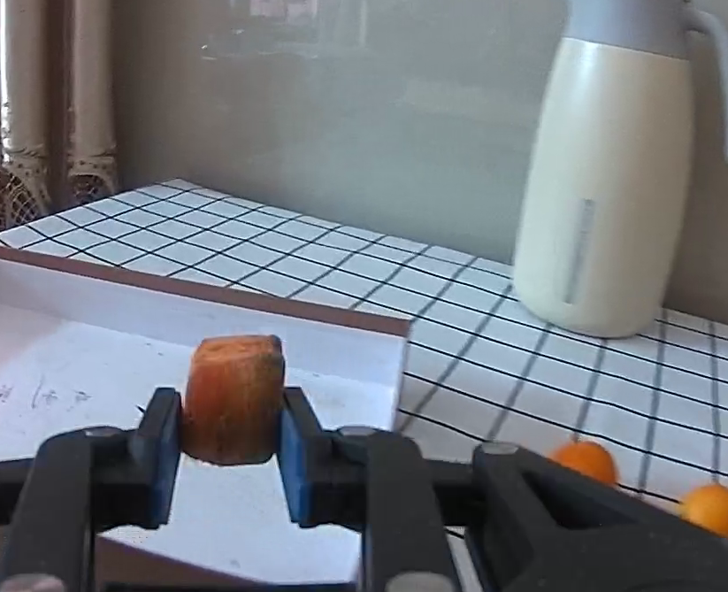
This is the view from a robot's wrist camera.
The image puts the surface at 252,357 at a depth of 137 millimeters.
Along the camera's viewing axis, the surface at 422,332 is 488 millimeters out.
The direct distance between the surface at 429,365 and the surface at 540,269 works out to 135 millimeters.
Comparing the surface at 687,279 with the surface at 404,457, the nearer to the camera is the surface at 404,457.
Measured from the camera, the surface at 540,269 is 512 millimeters away.
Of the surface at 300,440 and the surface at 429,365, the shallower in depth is the surface at 300,440.
